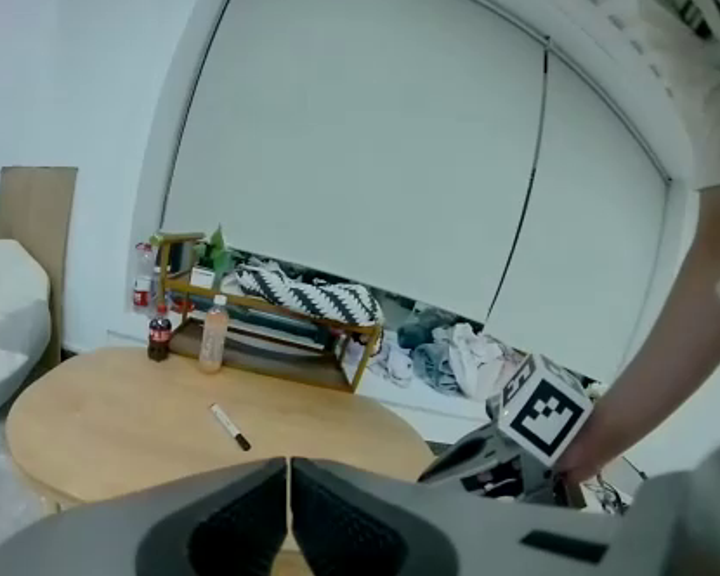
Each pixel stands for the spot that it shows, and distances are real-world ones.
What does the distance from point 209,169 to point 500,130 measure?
1484 mm

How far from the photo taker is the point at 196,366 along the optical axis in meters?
0.62

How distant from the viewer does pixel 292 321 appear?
136.9 cm

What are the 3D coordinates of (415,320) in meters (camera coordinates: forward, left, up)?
(1.744, -0.366, -0.204)

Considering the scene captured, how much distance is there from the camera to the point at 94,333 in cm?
82.1

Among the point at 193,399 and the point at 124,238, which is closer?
the point at 193,399

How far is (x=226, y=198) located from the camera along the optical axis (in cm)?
108.6

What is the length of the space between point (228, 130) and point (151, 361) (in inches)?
41.65

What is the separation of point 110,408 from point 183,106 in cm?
129.3

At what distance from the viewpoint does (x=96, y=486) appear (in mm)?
188

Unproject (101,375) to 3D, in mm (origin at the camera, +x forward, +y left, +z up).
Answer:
(407, 609, -192)

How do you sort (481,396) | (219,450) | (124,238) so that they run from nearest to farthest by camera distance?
(219,450) < (124,238) < (481,396)

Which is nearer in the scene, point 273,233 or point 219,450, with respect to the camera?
point 219,450

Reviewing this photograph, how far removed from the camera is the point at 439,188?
1.30m

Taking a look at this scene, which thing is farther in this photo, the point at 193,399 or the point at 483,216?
the point at 483,216

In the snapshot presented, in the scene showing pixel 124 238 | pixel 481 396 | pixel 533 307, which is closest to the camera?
pixel 124 238

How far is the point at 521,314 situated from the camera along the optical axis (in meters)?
1.55

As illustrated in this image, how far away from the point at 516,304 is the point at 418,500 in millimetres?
1726

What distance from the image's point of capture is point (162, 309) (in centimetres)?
56.0

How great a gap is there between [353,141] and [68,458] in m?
1.43

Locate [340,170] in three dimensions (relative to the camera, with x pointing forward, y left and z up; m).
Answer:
(1.186, 0.071, 0.536)

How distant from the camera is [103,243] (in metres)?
0.79

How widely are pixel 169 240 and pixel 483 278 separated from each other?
1.45 m
